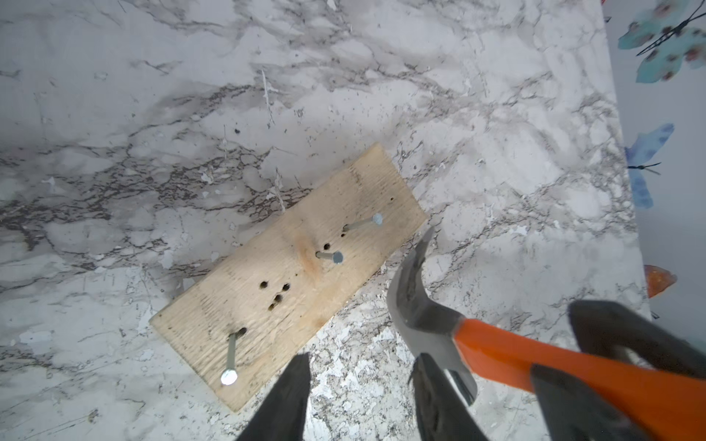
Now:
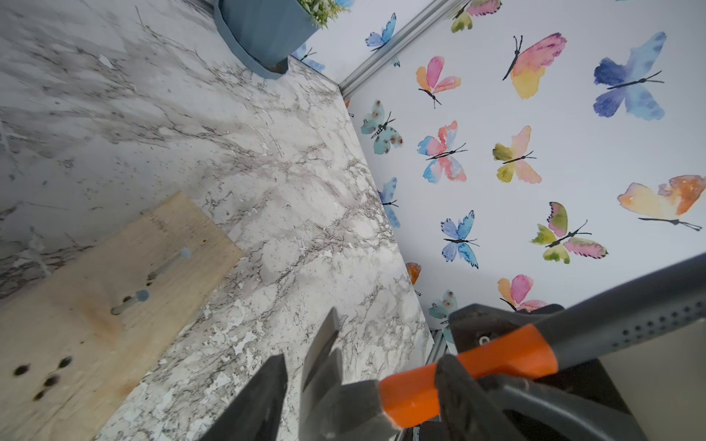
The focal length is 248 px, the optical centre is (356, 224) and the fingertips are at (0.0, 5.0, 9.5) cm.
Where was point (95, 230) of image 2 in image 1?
[312, 175]
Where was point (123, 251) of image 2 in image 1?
[328, 201]
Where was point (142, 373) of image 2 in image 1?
[330, 313]
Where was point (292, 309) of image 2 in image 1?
[464, 287]
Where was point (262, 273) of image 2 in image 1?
[439, 239]
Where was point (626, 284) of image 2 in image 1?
out of view
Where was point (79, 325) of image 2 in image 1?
[296, 260]
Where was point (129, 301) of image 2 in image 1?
[327, 249]
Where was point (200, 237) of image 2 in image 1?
[389, 194]
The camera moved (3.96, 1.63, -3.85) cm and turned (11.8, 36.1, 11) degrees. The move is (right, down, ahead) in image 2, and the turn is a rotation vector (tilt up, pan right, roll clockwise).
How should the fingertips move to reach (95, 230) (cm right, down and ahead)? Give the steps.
Same point in image 1: (312, 175)
Lens distortion: small, but non-square pixels can throw off triangulation
Estimated depth ≈ 20.3 cm
Right of the camera = (x − centre x) × depth ÷ focal length = (95 − 356) × 20.3 ÷ 248 = -21.4 cm
Down from the camera = (y − centre y) × depth ÷ focal length = (230 − 224) × 20.3 ÷ 248 = 0.5 cm
Offset = (right, down, depth) − fingertips = (-21.4, 0.5, 20.3) − (0.0, 5.0, 9.5) = (-21.4, -4.5, 10.8) cm
Between the fingers? no
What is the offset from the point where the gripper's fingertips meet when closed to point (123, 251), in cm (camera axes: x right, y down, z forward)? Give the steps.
Same point in image 1: (328, 201)
Lens distortion: small, but non-square pixels can throw off triangulation
Estimated depth ≈ 18.2 cm
Right of the camera = (x − centre x) × depth ÷ focal length = (123 − 356) × 18.2 ÷ 248 = -17.1 cm
Down from the camera = (y − centre y) × depth ÷ focal length = (251 − 224) × 18.2 ÷ 248 = 2.0 cm
Offset = (right, down, depth) − fingertips = (-17.1, 2.0, 18.2) − (0.0, 5.0, 9.5) = (-17.1, -3.0, 8.7) cm
Between the fingers? no
